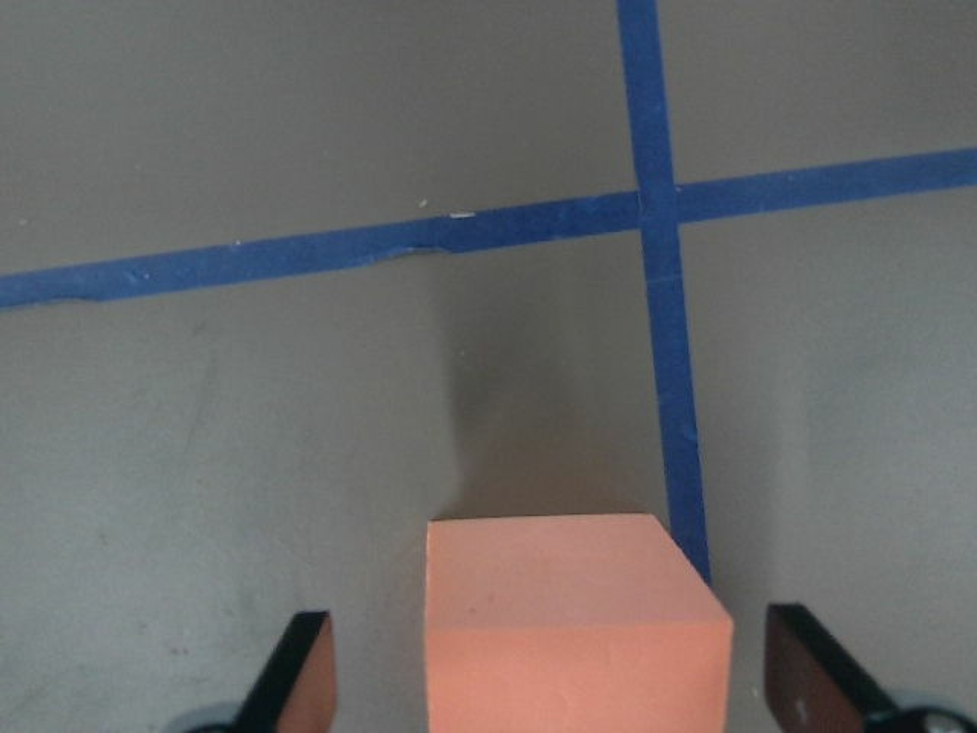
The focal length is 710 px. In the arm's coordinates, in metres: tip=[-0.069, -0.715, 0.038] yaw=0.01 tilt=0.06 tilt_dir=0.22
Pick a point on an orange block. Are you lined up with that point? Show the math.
Orange block: pixel (571, 625)
Going straight down, the gripper lands at: (544, 624)
Offset right in the image ≈ 0.002 m
Offset up in the image ≈ 0.012 m
Image right, in the arm's axes = (cos(yaw), sin(yaw)) = (cos(0.01), sin(0.01)) = (1.000, 0.010)
Image up, in the arm's axes = (-sin(yaw), cos(yaw)) = (-0.010, 1.000)
Move = offset right × image right + offset up × image up = 0.002 × (1.000, 0.010) + 0.012 × (-0.010, 1.000) = (0.002, 0.012) m
Goal = tip + move = (-0.069, -0.715) + (0.002, 0.012) = (-0.067, -0.703) m
Length of the move = √(0.002² + 0.012²) = 0.012 m
Lined up (within 0.02 m)? 0.012 < 0.02, so yes
